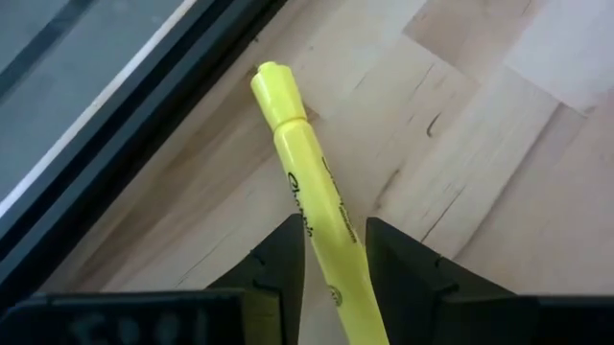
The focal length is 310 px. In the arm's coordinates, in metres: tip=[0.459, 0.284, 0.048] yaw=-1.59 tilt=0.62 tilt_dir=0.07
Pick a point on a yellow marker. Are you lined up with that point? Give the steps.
Yellow marker: at (307, 206)
Where the gripper would land if it went straight down: (338, 230)
Offset right in the image ≈ -0.011 m
Offset up in the image ≈ 0.010 m
Image right, in the arm's axes = (cos(yaw), sin(yaw)) = (cos(-1.59), sin(-1.59)) = (-0.019, -1.000)
Image up, in the arm's axes = (-sin(yaw), cos(yaw)) = (1.000, -0.019)
Move = offset right * image right + offset up * image up = -0.011 * (-0.019, -1.000) + 0.010 * (1.000, -0.019) = (0.010, 0.011) m
New position = tip + move = (0.459, 0.284) + (0.010, 0.011) = (0.469, 0.295) m
Length of the move = sqrt(0.010^2 + 0.011^2) = 0.015 m
Lined up (within 0.02 m)? 0.015 < 0.02, so yes
